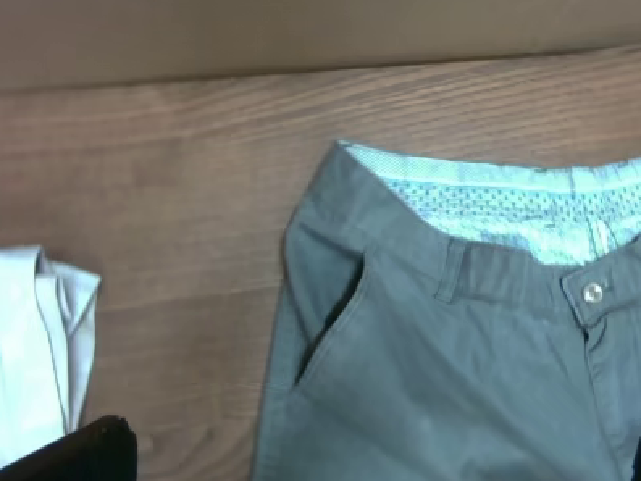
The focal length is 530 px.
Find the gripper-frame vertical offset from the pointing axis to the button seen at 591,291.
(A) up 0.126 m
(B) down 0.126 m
B
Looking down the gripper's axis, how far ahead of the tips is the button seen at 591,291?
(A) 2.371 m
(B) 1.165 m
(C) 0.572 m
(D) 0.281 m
D
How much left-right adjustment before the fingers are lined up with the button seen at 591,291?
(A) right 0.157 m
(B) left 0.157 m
A
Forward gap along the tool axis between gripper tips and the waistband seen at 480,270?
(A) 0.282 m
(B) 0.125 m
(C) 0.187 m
A
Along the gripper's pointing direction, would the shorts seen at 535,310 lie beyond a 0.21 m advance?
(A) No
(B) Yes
B
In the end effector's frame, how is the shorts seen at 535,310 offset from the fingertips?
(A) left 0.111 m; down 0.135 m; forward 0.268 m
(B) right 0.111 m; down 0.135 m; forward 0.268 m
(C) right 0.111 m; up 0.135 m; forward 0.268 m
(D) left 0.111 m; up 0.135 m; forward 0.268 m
B
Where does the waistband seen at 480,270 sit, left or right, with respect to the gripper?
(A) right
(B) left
A
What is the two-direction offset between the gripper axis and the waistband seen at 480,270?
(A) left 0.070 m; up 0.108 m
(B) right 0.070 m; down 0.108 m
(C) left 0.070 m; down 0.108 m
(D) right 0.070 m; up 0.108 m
B
